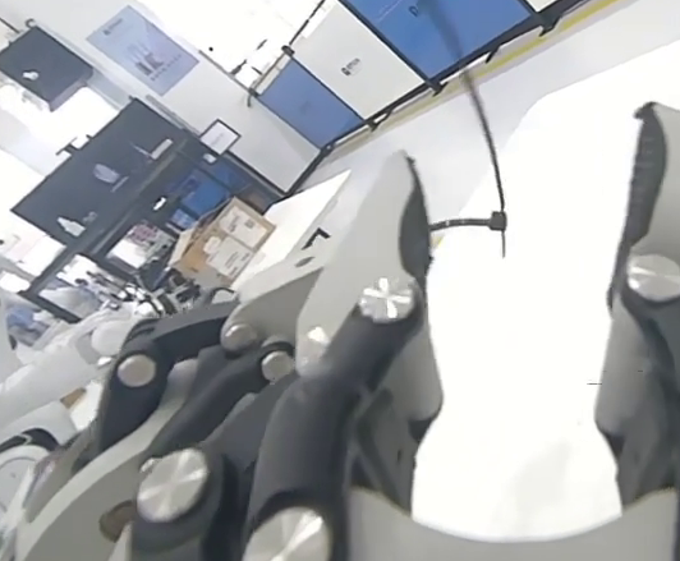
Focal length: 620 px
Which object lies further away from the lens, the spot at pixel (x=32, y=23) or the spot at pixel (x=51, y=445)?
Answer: The spot at pixel (x=32, y=23).
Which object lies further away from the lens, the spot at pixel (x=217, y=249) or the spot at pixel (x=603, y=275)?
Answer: The spot at pixel (x=217, y=249).
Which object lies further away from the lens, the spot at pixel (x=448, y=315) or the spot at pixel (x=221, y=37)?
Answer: The spot at pixel (x=221, y=37).
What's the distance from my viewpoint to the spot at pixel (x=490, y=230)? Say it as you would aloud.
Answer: Fifty-seven centimetres.
